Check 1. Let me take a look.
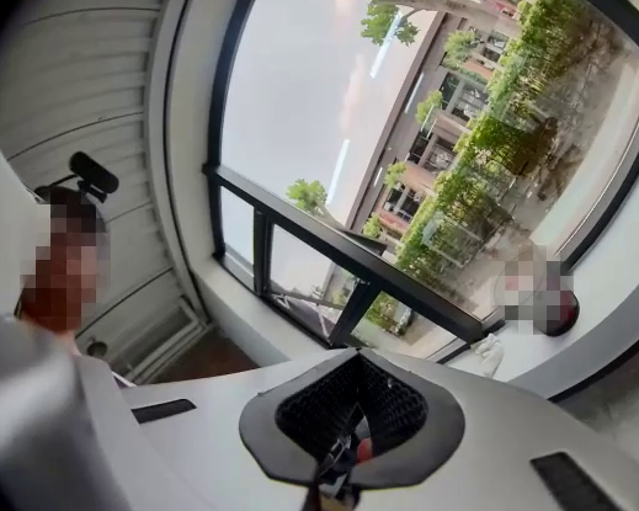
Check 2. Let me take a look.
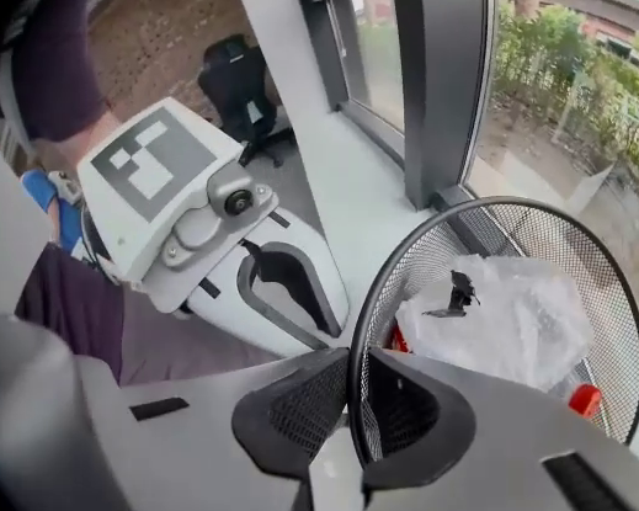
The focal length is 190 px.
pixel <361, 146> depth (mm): 617
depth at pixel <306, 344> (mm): 108
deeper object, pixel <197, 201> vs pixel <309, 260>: pixel <309, 260>
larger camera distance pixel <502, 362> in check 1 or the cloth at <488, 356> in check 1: cloth at <488, 356> in check 1
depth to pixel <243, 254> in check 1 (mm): 1667
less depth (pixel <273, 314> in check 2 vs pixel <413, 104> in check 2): pixel <273, 314> in check 2
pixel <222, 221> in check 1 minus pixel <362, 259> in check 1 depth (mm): 718
